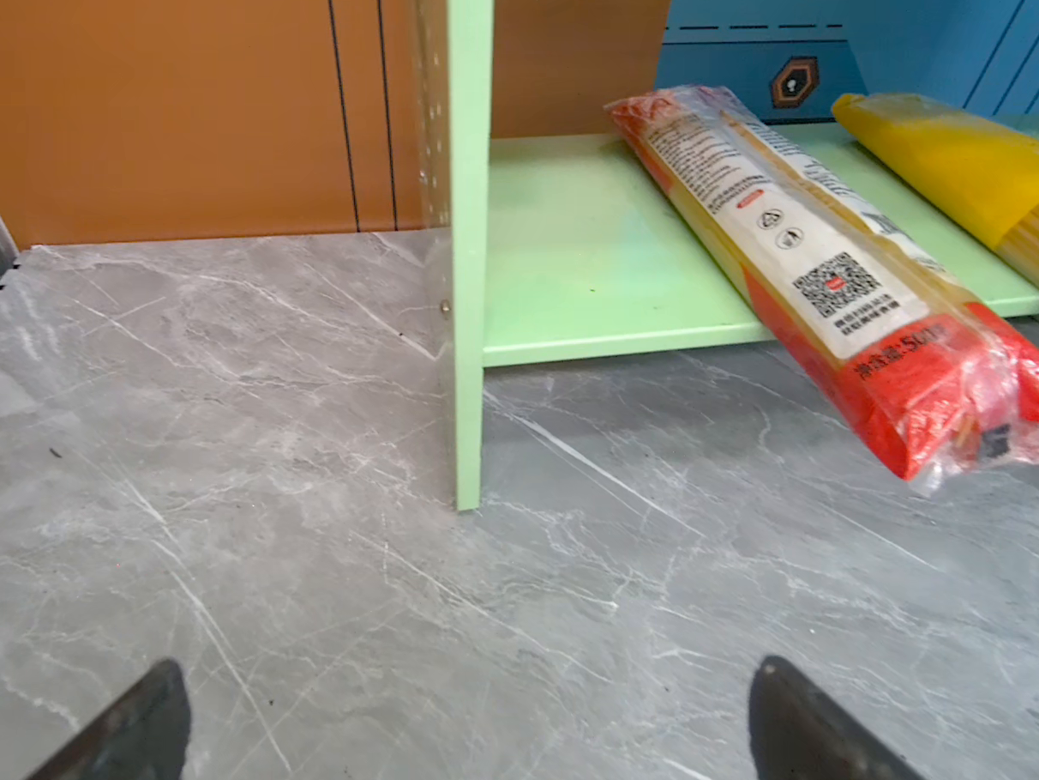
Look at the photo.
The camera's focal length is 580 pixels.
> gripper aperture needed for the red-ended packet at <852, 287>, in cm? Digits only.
6.6
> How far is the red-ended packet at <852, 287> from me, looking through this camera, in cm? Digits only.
22.9
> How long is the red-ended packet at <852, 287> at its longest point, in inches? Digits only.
10.4
